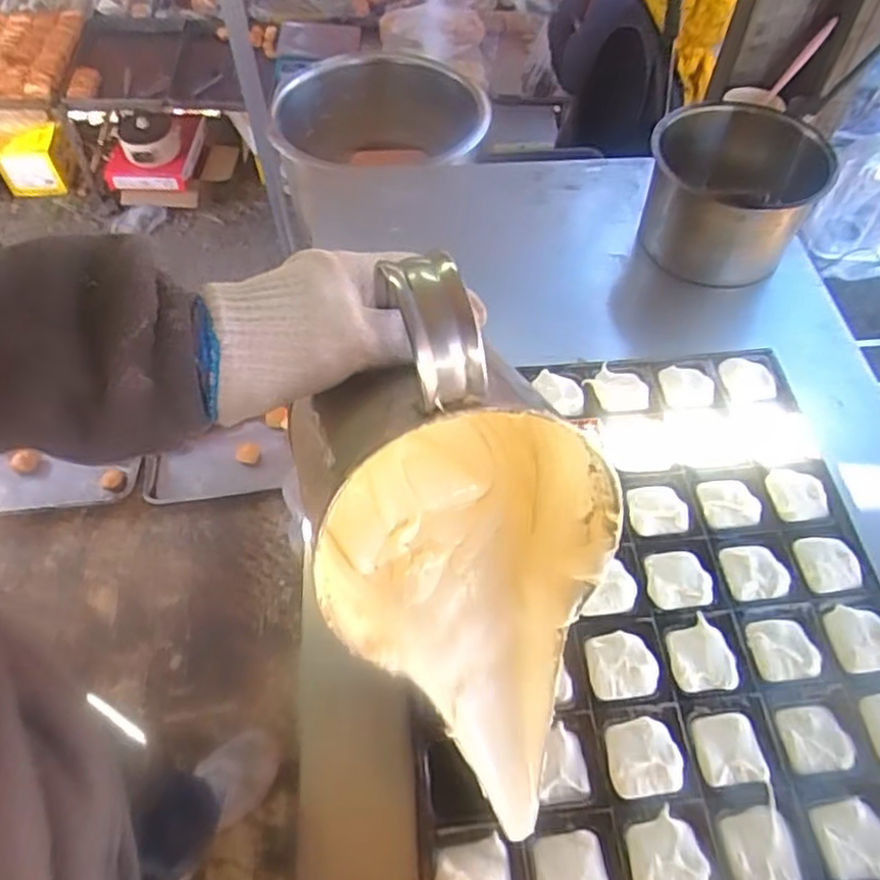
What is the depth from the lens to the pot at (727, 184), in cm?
80.5
